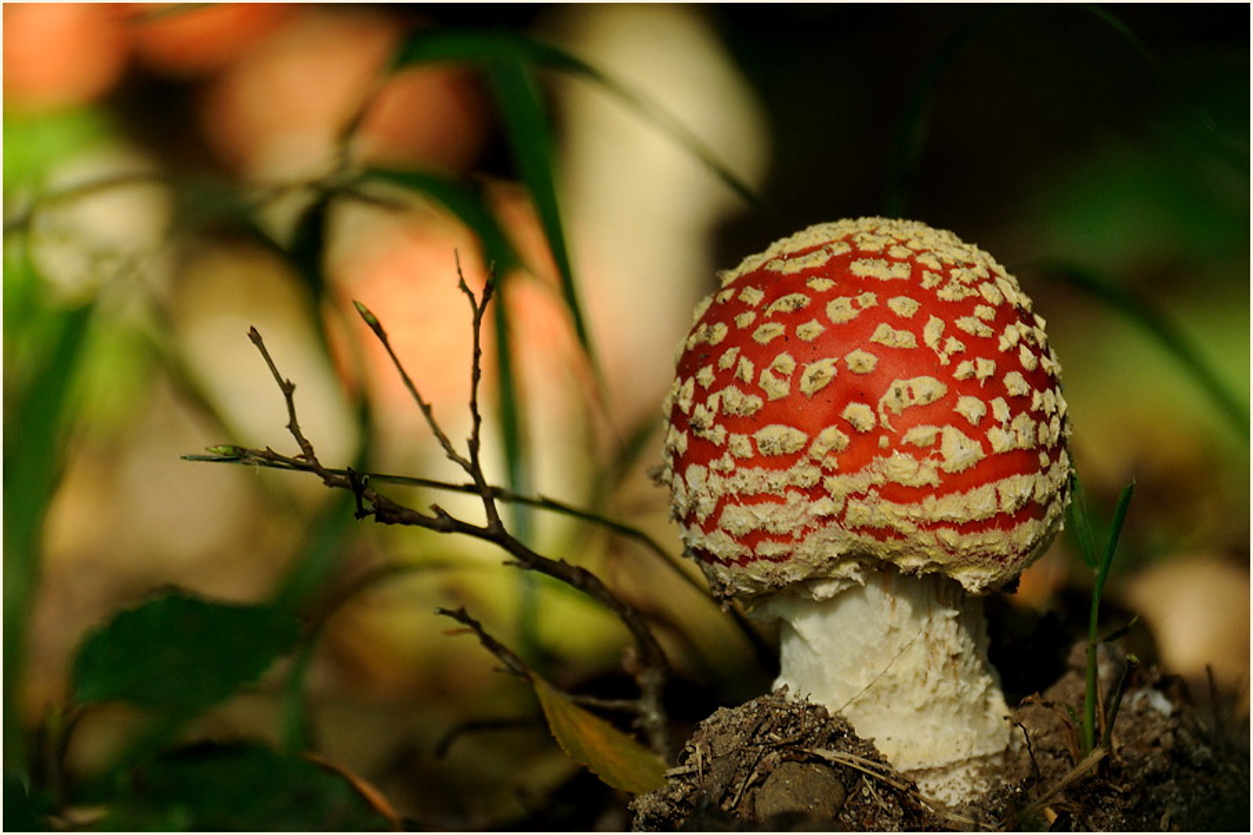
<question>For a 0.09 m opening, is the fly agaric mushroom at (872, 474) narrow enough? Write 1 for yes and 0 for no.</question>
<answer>1</answer>
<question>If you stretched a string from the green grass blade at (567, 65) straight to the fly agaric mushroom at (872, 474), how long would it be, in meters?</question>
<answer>0.108 m</answer>
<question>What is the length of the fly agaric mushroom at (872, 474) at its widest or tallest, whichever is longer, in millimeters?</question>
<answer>81 mm</answer>
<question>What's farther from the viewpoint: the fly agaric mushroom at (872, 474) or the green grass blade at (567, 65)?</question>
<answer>The green grass blade</answer>
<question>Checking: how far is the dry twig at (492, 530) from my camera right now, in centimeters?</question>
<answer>20.1 cm</answer>
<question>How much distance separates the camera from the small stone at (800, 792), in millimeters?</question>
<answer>195 mm</answer>
